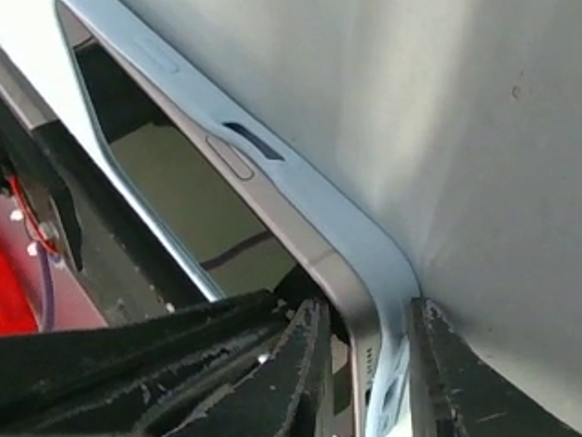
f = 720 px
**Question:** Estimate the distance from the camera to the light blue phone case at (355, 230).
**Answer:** The depth is 150 mm.

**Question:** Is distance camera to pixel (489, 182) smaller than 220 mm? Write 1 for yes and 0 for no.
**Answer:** 1

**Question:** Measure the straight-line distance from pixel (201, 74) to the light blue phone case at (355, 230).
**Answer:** It's about 63 mm.

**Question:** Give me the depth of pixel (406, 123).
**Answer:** The camera is 127 mm from pixel (406, 123).

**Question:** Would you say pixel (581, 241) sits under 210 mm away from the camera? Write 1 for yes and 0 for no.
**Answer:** 1

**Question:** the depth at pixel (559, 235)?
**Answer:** Around 106 mm.

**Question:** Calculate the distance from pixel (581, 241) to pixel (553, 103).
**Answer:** 22 mm

